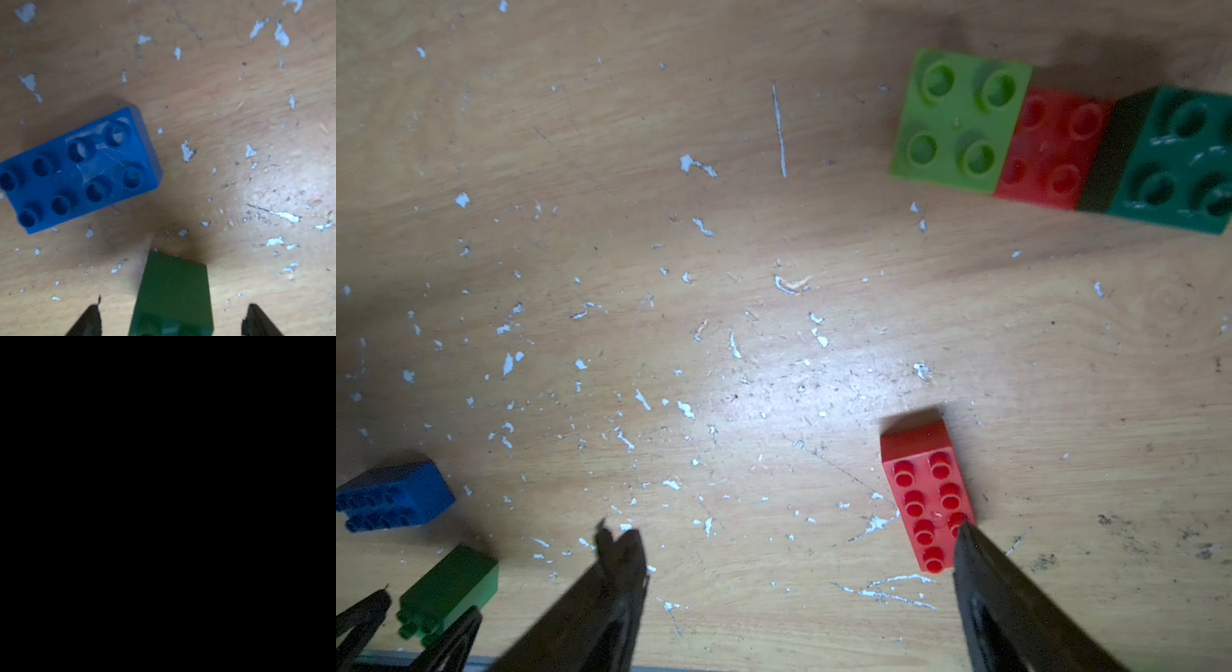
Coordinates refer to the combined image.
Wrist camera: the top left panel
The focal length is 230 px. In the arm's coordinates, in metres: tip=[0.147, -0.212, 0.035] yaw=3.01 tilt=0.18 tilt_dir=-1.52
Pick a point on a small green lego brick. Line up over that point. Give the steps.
Small green lego brick: at (171, 318)
Where the gripper would land: (166, 314)
Offset right in the picture ≈ 0.003 m
Offset up in the picture ≈ 0.003 m
Picture right, in the arm's axes = (cos(yaw), sin(yaw)) = (cos(3.01), sin(3.01)) = (-0.991, 0.131)
Picture up, in the arm's axes = (-sin(yaw), cos(yaw)) = (-0.131, -0.991)
Move = offset right × picture right + offset up × picture up = 0.003 × (-0.991, 0.131) + 0.003 × (-0.131, -0.991) = (-0.003, -0.003) m
Goal = tip + move = (0.147, -0.212) + (-0.003, -0.003) = (0.144, -0.215) m
Distance to move = √((-0.003)² + (-0.003)²) = 0.004 m
Already lined up (within 0.02 m)? 0.004 < 0.02, so yes
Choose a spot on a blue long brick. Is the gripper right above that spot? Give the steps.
Blue long brick: at (76, 168)
Where the gripper would land: (166, 314)
Offset right in the picture ≈ -0.035 m
Offset up in the picture ≈ 0.054 m
Picture right, in the arm's axes = (cos(yaw), sin(yaw)) = (cos(3.01), sin(3.01)) = (-0.991, 0.131)
Picture up, in the arm's axes = (-sin(yaw), cos(yaw)) = (-0.131, -0.991)
Move = offset right × picture right + offset up × picture up = -0.035 × (-0.991, 0.131) + 0.054 × (-0.131, -0.991) = (0.028, -0.058) m
Goal = tip + move = (0.147, -0.212) + (0.028, -0.058) = (0.175, -0.270) m
Distance to move = √(0.028² + (-0.058)²) = 0.064 m
Lined up (within 0.02 m)? 0.064 ≥ 0.02, so no
